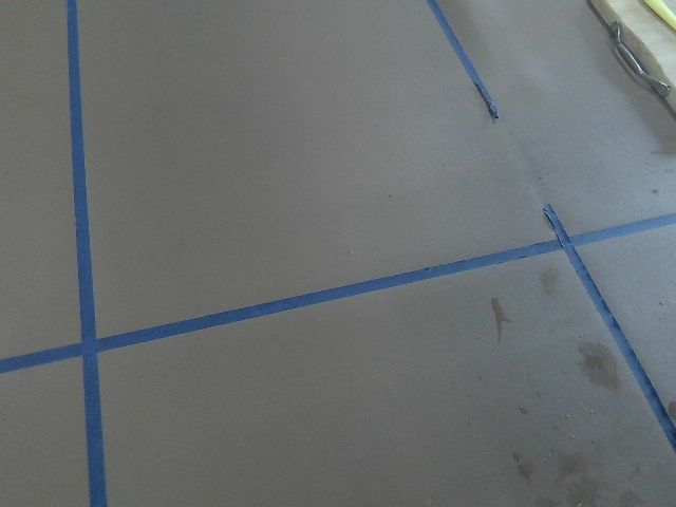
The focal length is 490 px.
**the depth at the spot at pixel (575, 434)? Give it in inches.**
14.3

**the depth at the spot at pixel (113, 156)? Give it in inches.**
17.1

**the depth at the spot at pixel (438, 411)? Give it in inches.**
14.2

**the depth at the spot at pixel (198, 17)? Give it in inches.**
20.9

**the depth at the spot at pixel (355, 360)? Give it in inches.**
14.6

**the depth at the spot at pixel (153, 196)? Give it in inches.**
16.5

